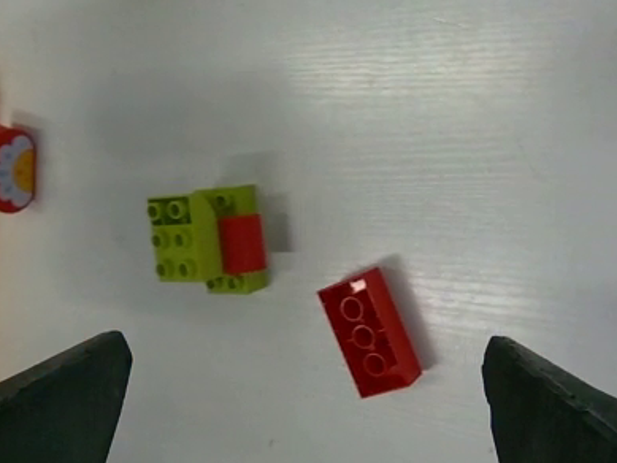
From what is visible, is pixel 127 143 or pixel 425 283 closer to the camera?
pixel 425 283

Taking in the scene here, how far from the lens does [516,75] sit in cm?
28.9

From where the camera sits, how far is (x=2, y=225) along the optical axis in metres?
0.509

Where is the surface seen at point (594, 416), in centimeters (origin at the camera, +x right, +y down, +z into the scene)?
(4.3, 2.8, 9.1)

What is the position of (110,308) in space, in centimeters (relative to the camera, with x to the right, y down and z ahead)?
(-14.6, 5.7, 45.9)

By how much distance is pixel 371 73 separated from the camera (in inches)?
12.80

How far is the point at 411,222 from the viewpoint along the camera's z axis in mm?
326

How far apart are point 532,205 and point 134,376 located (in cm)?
31.2

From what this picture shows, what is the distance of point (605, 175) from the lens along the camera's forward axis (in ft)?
0.902

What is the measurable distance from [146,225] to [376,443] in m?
0.208

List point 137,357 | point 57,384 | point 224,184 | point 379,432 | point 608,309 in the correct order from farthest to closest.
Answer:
point 137,357, point 224,184, point 379,432, point 608,309, point 57,384

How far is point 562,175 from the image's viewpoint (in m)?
0.284

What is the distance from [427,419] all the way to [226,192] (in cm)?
17.1

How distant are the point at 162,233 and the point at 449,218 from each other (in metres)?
0.151

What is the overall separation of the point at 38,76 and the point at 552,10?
0.351 meters

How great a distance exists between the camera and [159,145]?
409 millimetres

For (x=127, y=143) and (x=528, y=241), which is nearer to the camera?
(x=528, y=241)

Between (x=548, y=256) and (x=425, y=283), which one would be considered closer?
(x=548, y=256)

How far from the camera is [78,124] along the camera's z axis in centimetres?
44.4

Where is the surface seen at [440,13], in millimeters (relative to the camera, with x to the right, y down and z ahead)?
(63, -104, 303)

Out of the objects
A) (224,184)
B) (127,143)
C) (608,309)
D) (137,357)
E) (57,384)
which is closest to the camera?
(57,384)

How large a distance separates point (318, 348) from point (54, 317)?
0.243m

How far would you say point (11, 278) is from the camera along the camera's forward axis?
0.515m
